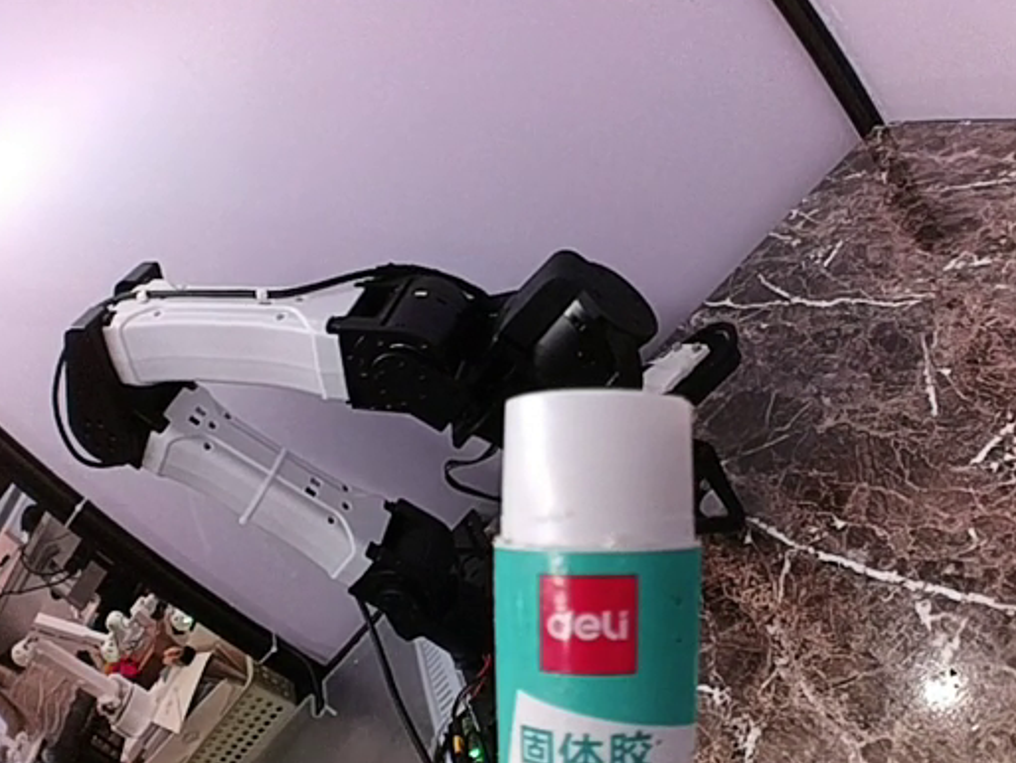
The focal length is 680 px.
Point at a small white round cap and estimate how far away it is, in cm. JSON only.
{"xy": [599, 461], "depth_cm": 6.8}
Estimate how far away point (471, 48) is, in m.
0.604
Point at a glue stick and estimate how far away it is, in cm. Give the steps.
Location: (595, 548)
Endpoints: (499, 662), (696, 662)
Apparent span = 696 - 499 = 197 px
True span ≈ 2.1 cm
Distance = focal length · true span / apparent span = 680 · 2.1 / 197 = 7.2 cm
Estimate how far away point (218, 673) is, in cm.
71.5
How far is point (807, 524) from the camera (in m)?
0.442
